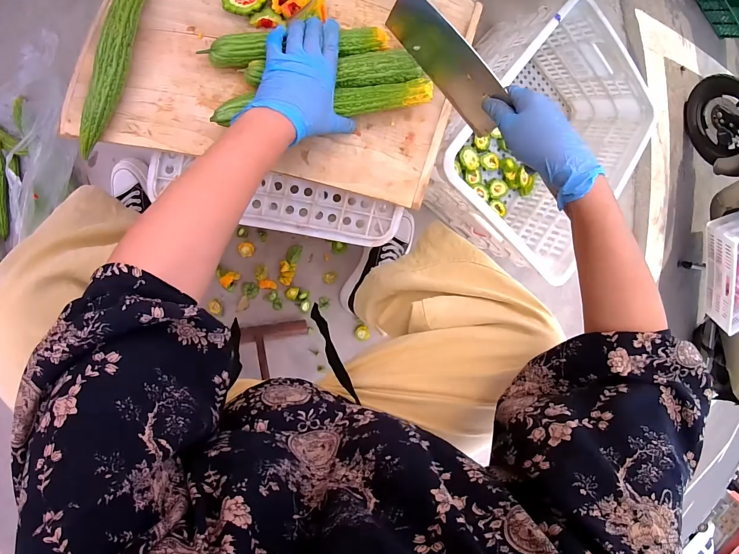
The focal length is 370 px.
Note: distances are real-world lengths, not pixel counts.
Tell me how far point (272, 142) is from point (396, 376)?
314 millimetres

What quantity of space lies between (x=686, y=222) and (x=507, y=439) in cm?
163.4

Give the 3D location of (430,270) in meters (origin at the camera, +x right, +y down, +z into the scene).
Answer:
(0.111, -0.013, 0.668)

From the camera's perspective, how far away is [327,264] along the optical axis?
2.753 feet

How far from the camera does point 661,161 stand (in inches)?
40.36

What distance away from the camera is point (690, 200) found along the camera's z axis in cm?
115.9

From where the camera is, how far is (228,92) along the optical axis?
15.06 inches

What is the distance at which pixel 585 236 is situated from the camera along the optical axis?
0.926 feet

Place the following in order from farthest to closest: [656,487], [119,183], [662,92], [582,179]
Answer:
[662,92], [119,183], [582,179], [656,487]

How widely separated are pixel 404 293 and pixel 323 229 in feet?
0.739

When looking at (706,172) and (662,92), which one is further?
(706,172)

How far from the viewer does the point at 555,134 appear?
0.269 meters

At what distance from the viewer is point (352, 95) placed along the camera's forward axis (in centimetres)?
38.4

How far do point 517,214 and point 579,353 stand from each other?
26.05 inches

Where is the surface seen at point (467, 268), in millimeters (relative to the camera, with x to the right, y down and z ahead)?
(168, -16, 625)

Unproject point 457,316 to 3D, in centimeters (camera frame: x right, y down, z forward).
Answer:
(11.9, 5.3, 49.1)

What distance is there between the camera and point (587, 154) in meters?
0.261

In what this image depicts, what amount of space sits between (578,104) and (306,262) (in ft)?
2.794

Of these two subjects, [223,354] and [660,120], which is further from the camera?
[660,120]

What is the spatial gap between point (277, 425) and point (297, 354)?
1.875ft

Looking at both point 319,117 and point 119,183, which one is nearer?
point 319,117

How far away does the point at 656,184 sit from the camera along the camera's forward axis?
1.062 metres

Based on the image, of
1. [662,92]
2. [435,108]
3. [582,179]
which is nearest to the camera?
[582,179]
